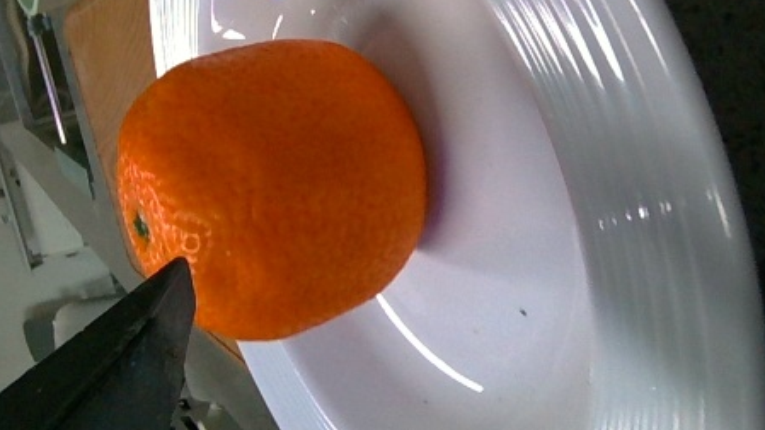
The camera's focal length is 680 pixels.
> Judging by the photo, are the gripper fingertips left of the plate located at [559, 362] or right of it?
left
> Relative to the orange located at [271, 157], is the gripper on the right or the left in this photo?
right
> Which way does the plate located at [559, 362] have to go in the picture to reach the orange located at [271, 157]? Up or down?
up
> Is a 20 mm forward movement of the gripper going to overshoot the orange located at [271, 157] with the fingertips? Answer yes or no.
no
